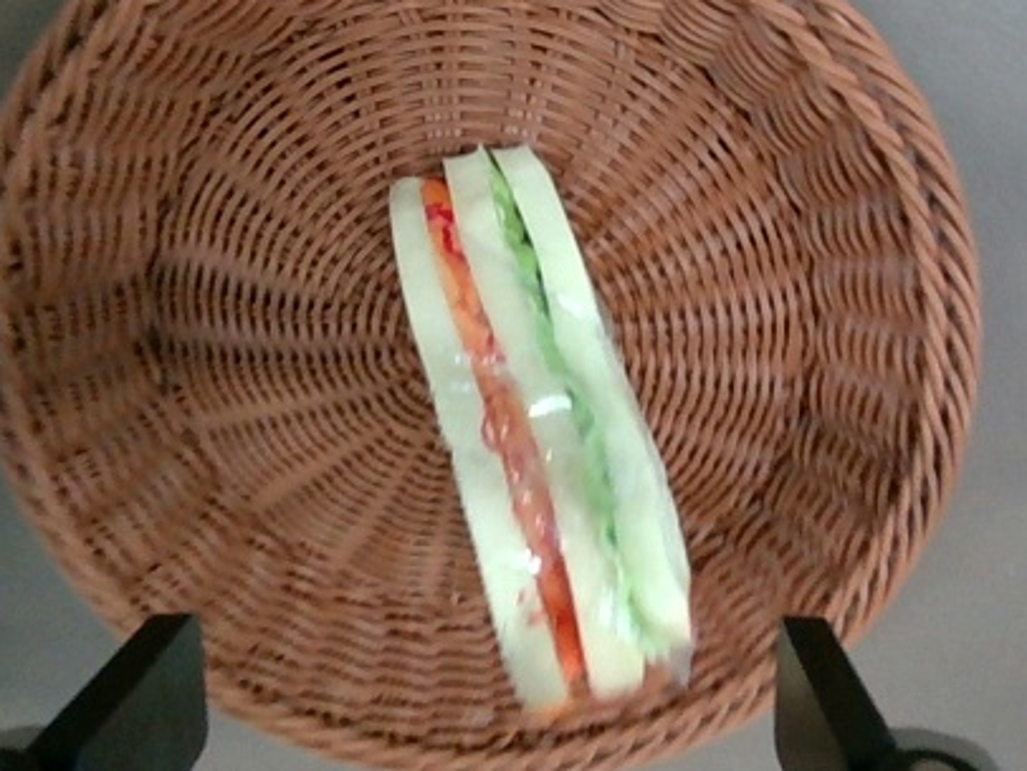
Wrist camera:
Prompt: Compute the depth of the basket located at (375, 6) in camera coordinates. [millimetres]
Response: That's 294 mm.

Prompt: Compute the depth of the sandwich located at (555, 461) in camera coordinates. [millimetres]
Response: That's 252 mm.

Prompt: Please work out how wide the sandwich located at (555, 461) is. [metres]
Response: 0.050 m wide.

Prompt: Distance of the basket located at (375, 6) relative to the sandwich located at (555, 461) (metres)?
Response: I get 0.147 m.

